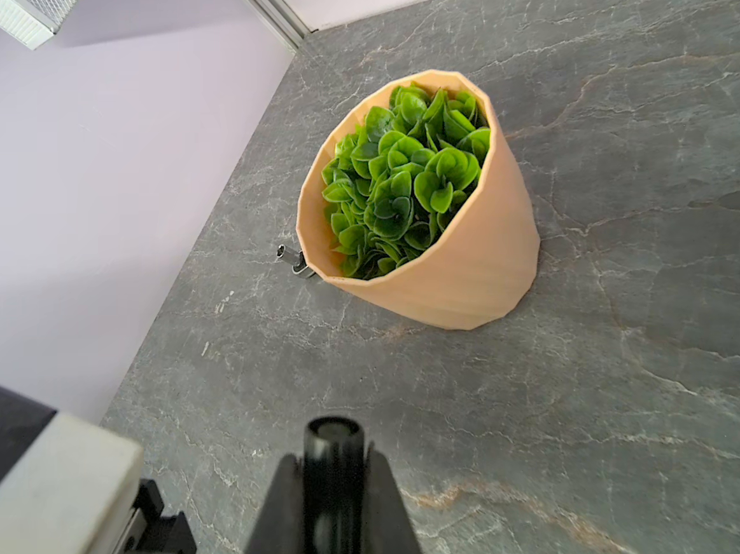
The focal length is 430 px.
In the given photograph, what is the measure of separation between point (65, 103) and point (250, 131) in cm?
26.8

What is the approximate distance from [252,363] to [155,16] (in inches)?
19.14

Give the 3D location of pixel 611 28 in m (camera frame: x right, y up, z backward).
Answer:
(0.188, 0.185, -0.342)

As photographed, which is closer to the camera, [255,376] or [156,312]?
[255,376]

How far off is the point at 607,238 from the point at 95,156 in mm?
603

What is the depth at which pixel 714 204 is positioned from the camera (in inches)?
10.26

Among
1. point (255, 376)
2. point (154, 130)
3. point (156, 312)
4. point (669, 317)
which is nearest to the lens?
point (669, 317)

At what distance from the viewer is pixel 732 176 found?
10.23 inches

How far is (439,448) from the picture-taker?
0.993ft

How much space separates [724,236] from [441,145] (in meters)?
0.160

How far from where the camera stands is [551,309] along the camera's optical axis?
0.958ft

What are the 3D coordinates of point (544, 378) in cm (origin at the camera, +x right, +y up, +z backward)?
(10.5, -5.6, -28.1)

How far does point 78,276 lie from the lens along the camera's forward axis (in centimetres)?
56.2

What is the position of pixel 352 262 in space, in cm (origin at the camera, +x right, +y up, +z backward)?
(-1.2, 1.0, -27.7)

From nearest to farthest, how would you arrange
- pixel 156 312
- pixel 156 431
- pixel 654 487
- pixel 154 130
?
pixel 654 487 → pixel 156 431 → pixel 154 130 → pixel 156 312

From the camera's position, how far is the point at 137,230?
601mm

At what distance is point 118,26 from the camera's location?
1.748 feet

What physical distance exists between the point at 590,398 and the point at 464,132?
15.8 cm

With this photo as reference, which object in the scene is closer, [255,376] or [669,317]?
[669,317]

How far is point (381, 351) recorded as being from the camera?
1.179 feet

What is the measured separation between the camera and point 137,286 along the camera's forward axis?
2.026 feet

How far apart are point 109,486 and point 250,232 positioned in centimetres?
48.4
